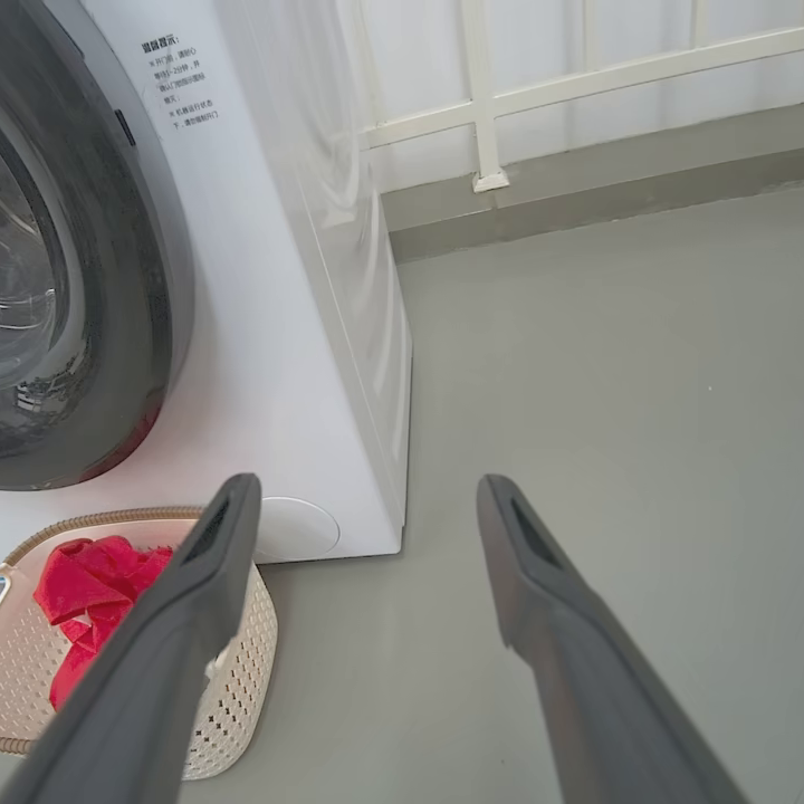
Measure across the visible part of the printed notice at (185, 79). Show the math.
Real size: about 3.2 cm
Endpoints: (155, 88), (207, 73)
Size in pixels = sqrt((207 - 155)^2 + (88 - 73)^2) = 54 px
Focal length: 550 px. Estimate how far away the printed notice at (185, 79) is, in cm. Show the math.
Distance = focal length * real size / size in pixels = 550 * 3.2 / 54 = 32.6 cm
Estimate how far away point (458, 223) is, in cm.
112.1
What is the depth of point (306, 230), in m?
0.40
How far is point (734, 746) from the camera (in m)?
0.41
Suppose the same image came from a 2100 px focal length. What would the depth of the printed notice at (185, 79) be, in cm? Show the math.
Distance = focal length * real size / size in pixels = 2100 * 3.2 / 54 = 124.4 cm
